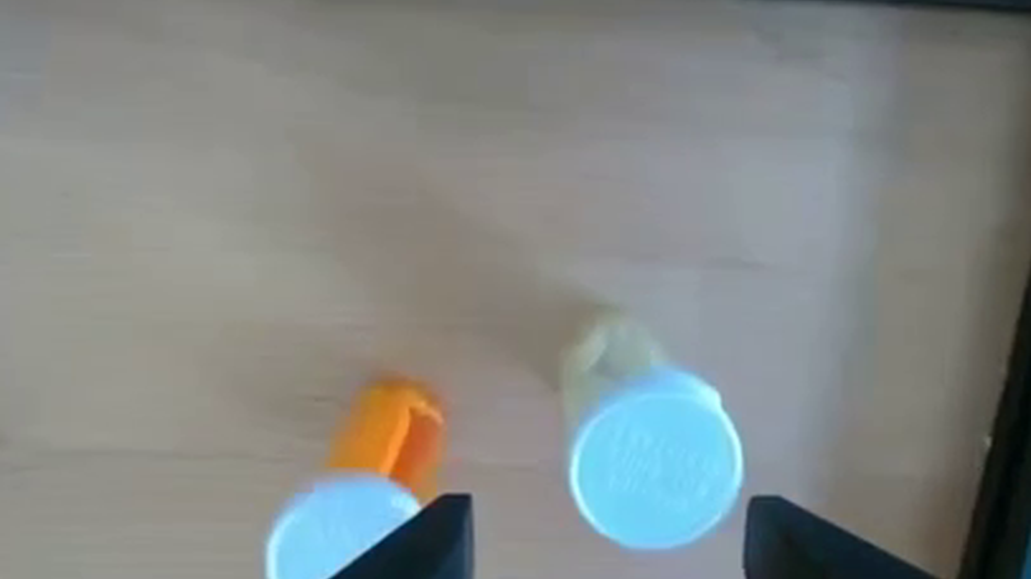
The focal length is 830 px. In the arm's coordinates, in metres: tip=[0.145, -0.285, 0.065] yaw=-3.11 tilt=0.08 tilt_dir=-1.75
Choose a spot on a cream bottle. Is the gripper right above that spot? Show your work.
Cream bottle: pixel (646, 450)
Spot straight below the gripper: (602, 491)
Error right in the picture ≈ 0.007 m
Error up in the picture ≈ 0.006 m
Picture right, in the arm's axes = (cos(yaw), sin(yaw)) = (cos(-3.11), sin(-3.11)) = (-1.000, -0.032)
Picture up, in the arm's axes = (-sin(yaw), cos(yaw)) = (0.032, -1.000)
Move = error right × picture right + error up × picture up = 0.007 × (-1.000, -0.032) + 0.006 × (0.032, -1.000) = (-0.007, -0.006) m
New position = tip + move = (0.145, -0.285) + (-0.007, -0.006) = (0.138, -0.291) m
Distance to move = √((-0.007)² + (-0.006)²) = 0.009 m
Lined up (within 0.02 m)? 0.009 < 0.02, so yes
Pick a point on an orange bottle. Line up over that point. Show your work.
Orange bottle: pixel (364, 483)
Spot straight below the gripper: (602, 491)
Error right in the picture ≈ -0.036 m
Error up in the picture ≈ -0.002 m
Picture right, in the arm's axes = (cos(yaw), sin(yaw)) = (cos(-3.11), sin(-3.11)) = (-1.000, -0.032)
Picture up, in the arm's axes = (-sin(yaw), cos(yaw)) = (0.032, -1.000)
Move = error right × picture right + error up × picture up = -0.036 × (-1.000, -0.032) + (-0.002) × (0.032, -1.000) = (0.036, 0.003) m
New position = tip + move = (0.145, -0.285) + (0.036, 0.003) = (0.181, -0.282) m
Distance to move = √(0.036² + 0.003²) = 0.036 m
Lined up before moving (within 0.02 m)? 0.036 ≥ 0.02, so no
